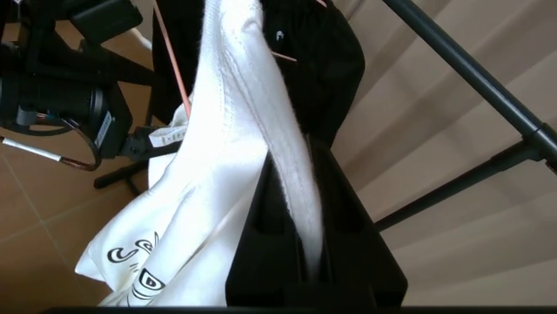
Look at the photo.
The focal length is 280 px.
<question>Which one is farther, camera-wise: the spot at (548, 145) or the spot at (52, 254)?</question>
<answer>The spot at (52, 254).</answer>
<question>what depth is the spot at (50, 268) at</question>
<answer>92.0 centimetres.</answer>
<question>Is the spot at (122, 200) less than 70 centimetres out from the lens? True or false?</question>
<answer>False.</answer>
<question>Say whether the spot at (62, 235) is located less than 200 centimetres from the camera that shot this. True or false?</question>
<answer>True.</answer>
